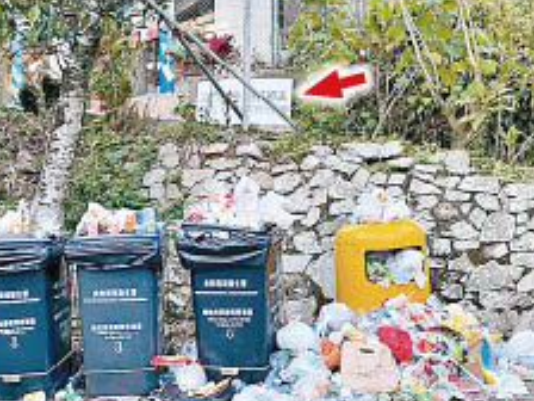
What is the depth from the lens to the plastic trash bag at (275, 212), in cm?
457.0
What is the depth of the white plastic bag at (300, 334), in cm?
452.7
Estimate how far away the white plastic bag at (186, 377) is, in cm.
432.4
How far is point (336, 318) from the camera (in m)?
4.668
